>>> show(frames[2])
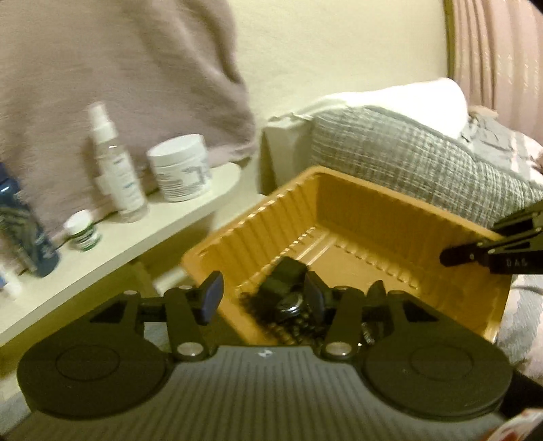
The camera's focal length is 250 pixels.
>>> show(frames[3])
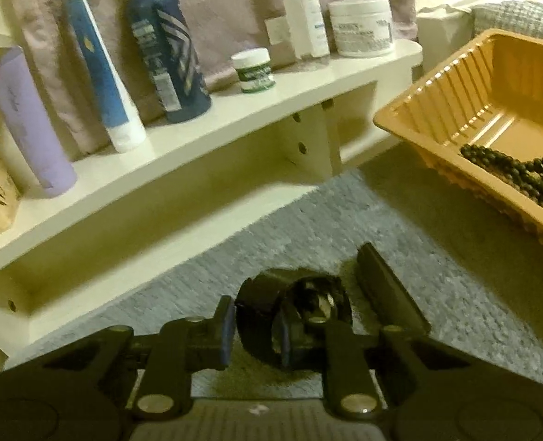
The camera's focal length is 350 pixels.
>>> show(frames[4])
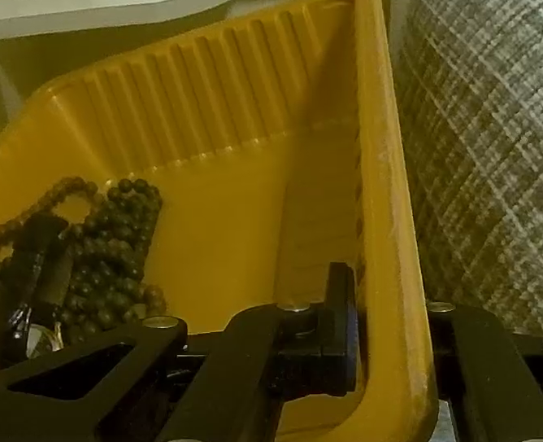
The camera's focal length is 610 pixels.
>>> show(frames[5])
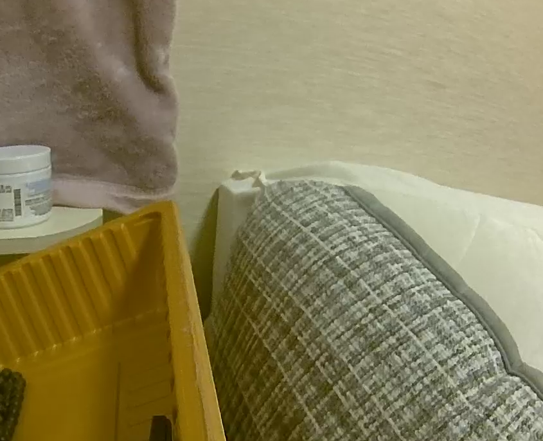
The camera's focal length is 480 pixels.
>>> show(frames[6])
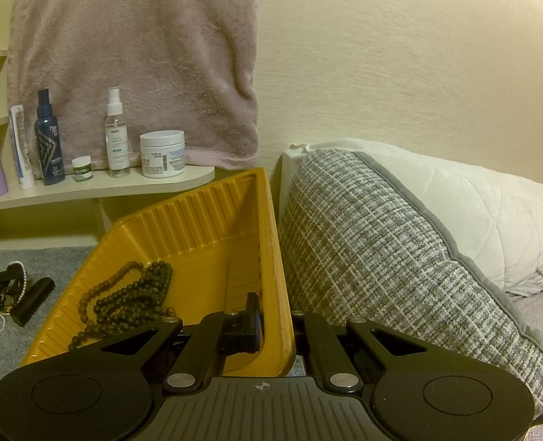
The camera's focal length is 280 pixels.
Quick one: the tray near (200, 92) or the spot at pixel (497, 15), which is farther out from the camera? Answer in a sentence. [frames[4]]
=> Between the spot at pixel (497, 15) and the tray near (200, 92), the more distant from the lens is the tray near (200, 92).
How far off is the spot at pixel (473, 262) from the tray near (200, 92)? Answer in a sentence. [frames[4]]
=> distance from the tray near (200, 92) to the spot at pixel (473, 262) is roughly 155 millimeters
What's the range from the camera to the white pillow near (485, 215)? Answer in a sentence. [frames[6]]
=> The camera depth at the white pillow near (485, 215) is 382 millimeters.
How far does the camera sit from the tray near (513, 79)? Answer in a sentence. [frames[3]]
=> The distance from the camera to the tray near (513, 79) is 288 millimeters.
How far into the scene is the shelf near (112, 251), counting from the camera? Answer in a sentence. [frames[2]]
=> Measured from the camera, the shelf near (112, 251) is 212 millimeters away.
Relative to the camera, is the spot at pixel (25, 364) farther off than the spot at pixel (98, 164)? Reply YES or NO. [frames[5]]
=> NO
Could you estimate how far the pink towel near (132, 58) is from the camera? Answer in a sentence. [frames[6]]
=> From the lens, the pink towel near (132, 58) is about 314 millimeters away.
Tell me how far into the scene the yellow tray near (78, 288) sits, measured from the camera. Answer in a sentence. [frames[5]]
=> The yellow tray near (78, 288) has a depth from the camera of 295 millimeters.
